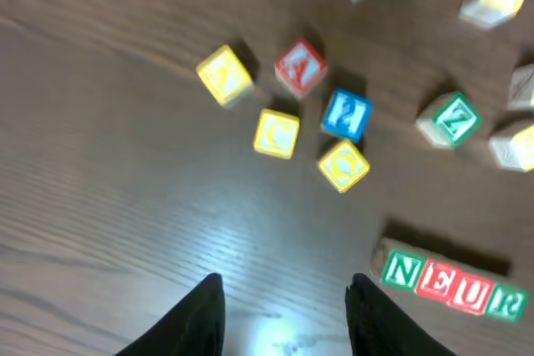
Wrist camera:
Give the horizontal offset in the image from the fingertips to the blue cube. Round it. The side-to-side move that centers the gripper on the blue cube is 2 in right.
After a 3 in push forward along its pointing axis, is the end effector still shy of the blue cube? Answer yes or no. yes
